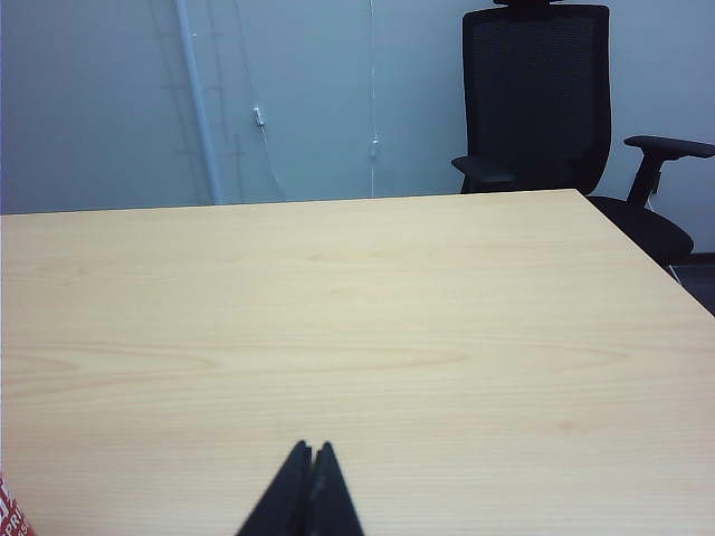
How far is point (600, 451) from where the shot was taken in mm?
301

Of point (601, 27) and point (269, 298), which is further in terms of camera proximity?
point (601, 27)

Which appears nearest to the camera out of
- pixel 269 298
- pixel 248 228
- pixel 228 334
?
pixel 228 334

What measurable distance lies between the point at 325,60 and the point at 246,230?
4.170ft

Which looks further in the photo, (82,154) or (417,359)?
(82,154)

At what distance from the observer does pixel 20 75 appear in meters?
1.752

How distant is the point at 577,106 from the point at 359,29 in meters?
0.739

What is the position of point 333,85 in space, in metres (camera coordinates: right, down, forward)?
(-0.105, -0.627, 1.763)

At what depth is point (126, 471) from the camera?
0.306m

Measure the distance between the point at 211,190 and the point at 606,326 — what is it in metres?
1.741

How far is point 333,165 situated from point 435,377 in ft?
5.211

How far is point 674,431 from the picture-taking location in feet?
1.020

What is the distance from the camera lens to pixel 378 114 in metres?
1.798

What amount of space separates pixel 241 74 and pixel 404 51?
22.18 inches

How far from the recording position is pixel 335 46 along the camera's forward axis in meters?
1.712

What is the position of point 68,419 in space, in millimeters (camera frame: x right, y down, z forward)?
(-202, 105, 349)

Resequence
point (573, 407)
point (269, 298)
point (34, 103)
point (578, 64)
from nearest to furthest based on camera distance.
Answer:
point (573, 407) → point (269, 298) → point (578, 64) → point (34, 103)

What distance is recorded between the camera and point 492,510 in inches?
10.58

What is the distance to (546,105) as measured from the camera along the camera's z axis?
1462 millimetres

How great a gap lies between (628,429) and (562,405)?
0.040 m

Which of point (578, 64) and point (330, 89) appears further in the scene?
point (330, 89)

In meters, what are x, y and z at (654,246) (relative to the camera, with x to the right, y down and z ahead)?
(0.717, -0.050, 1.263)

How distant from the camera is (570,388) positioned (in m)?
0.351
